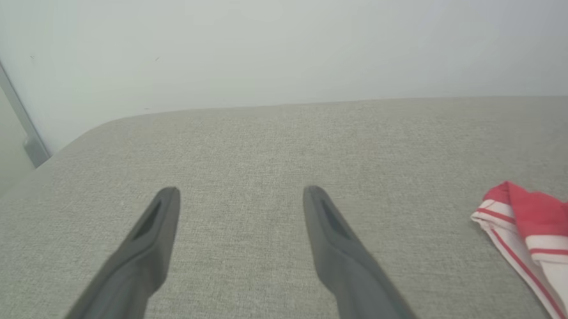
pixel (36, 159) farther than pixel (186, 166) by: 448 mm
depth at pixel (310, 52): 633 mm
spatial distance pixel (186, 166) to pixel (36, 159): 722 mm
camera-to-pixel (160, 35) distance: 633 mm
spatial distance pixel (18, 85) to pixel (310, 52): 721 mm
pixel (120, 48) distance from lens: 653 mm
pixel (385, 91) camera depth: 663 mm
range to pixel (18, 85): 720 mm
